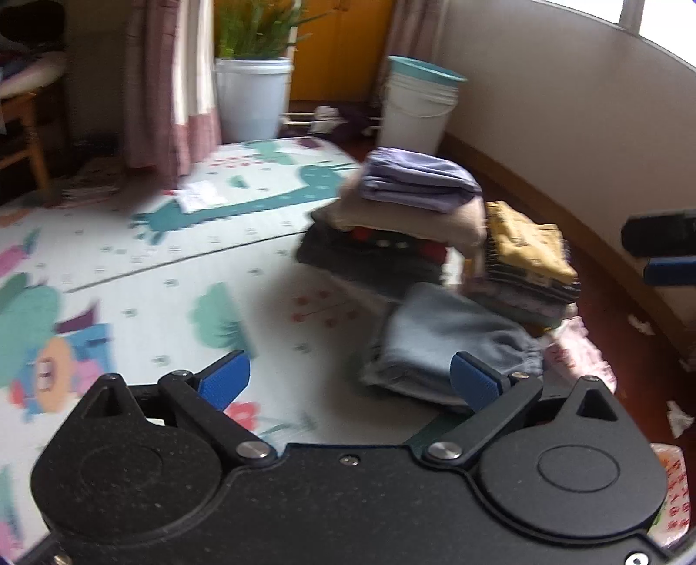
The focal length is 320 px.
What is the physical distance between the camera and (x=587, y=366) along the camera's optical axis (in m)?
0.41

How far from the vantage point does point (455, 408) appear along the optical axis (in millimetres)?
498

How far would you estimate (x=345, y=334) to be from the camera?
0.61 metres

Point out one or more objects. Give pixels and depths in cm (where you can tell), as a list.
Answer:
- play mat (174,278): 63.0 cm
- folded grey sweatpants (453,343)

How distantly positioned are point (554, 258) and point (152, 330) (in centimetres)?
74.1

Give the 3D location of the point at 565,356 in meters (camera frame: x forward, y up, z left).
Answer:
(0.429, -0.123, -0.350)

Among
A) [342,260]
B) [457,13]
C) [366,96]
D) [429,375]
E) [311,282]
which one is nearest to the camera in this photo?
[429,375]

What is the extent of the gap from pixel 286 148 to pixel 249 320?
2.924 ft

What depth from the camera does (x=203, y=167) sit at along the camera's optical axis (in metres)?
1.02

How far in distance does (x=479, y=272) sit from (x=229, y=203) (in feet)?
2.29

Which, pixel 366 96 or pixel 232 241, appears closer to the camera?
pixel 232 241

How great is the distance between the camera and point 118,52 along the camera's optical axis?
78.0cm

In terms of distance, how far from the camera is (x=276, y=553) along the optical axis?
1.37 inches

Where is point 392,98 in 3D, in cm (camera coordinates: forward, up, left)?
(126.3, 80.9, -18.8)

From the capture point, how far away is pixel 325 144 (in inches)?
52.71

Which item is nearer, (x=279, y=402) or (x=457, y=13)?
(x=279, y=402)

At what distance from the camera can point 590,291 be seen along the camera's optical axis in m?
0.89

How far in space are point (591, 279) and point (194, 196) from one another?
1.39 metres
